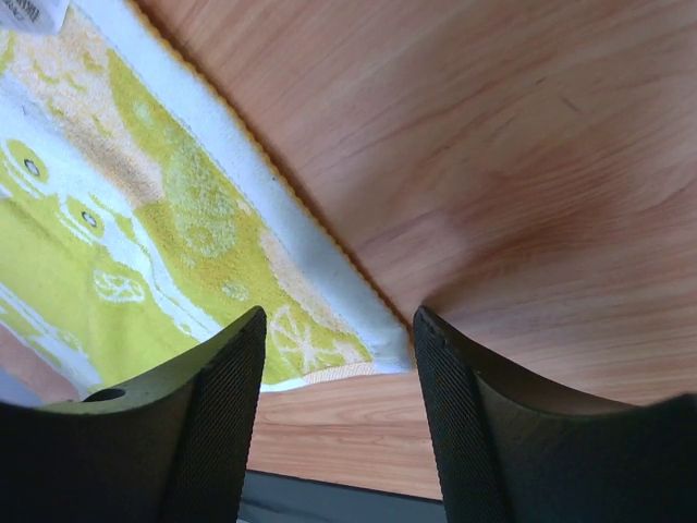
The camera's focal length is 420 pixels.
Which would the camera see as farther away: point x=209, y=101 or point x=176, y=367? Point x=209, y=101
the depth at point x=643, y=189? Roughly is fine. Approx. 0.09 metres
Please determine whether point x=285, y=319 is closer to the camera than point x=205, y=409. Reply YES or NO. NO
